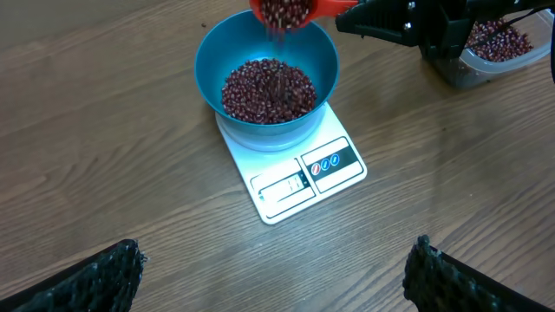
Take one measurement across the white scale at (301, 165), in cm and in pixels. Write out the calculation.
True span ≈ 15.1 cm
Opposite edges: (240, 171), (341, 124)
Span in the image = √((341 − 240)² + (171 − 124)²) = 111 px
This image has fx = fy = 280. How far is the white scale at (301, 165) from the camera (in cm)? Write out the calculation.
Distance from the camera = focal length × true span ÷ span in the image = 280 × 15.1 ÷ 111 = 38.1 cm
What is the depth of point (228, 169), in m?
0.385
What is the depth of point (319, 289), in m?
0.332
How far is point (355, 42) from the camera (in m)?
0.469
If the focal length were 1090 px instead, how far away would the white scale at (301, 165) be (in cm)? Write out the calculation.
Distance from the camera = focal length × true span ÷ span in the image = 1090 × 15.1 ÷ 111 = 148.3 cm
